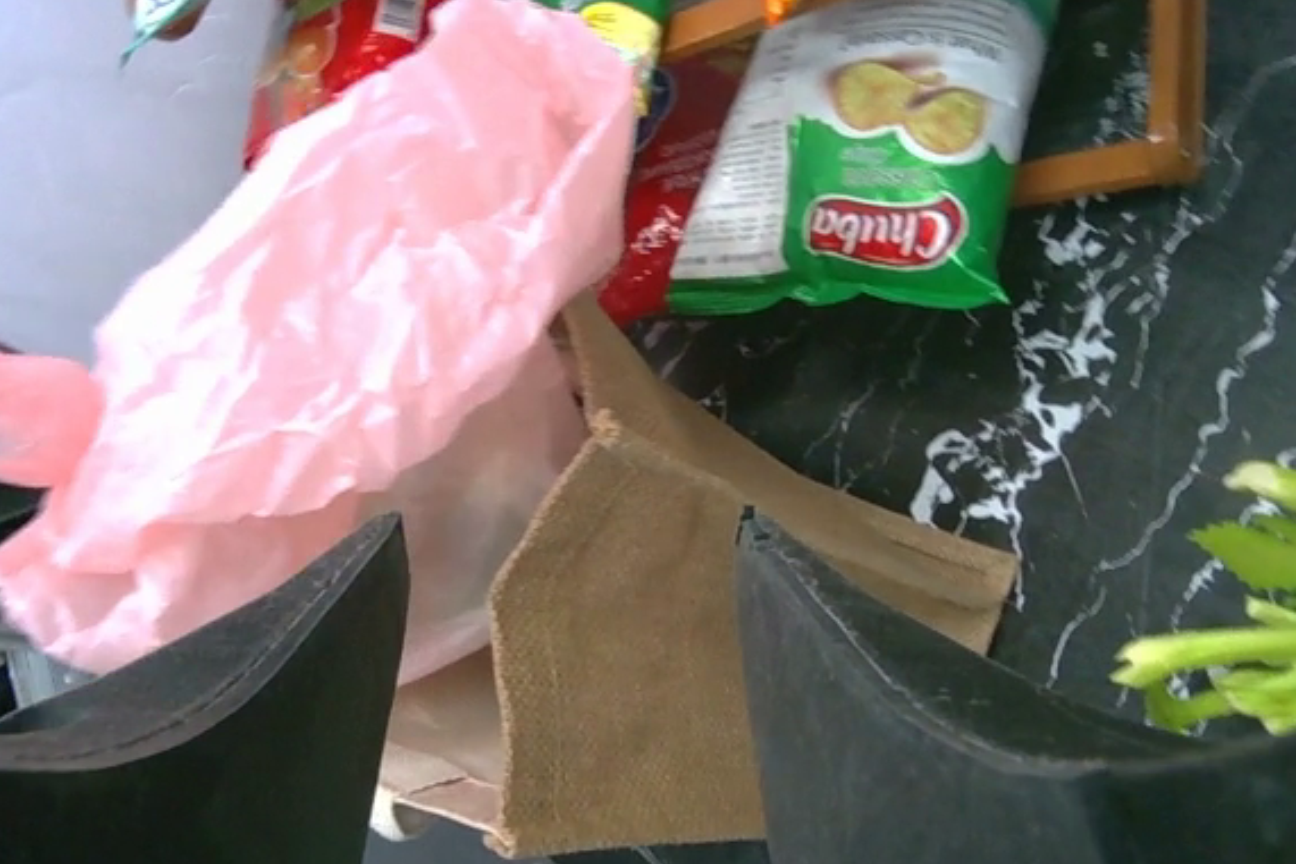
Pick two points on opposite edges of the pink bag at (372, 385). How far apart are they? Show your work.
Actual size: about 22.1 cm
Edges: (16, 625), (618, 220)
Size in the image = sqrt((618 - 16)^2 + (625 - 220)^2) = 726 px
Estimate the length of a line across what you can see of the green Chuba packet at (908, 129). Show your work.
Actual size: about 13.4 cm
Edges: (737, 95), (1018, 151)
Size in the image = sqrt((1018 - 737)^2 + (151 - 95)^2) = 287 px
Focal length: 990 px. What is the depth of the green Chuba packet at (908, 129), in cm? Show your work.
Distance = focal length * actual size / size in the image = 990 * 13.4 / 287 = 46.2 cm
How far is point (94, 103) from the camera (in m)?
0.73
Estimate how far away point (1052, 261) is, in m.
0.47
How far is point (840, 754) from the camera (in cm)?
8.8
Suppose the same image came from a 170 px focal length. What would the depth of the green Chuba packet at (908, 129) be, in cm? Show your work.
Distance = focal length * actual size / size in the image = 170 * 13.4 / 287 = 7.9 cm
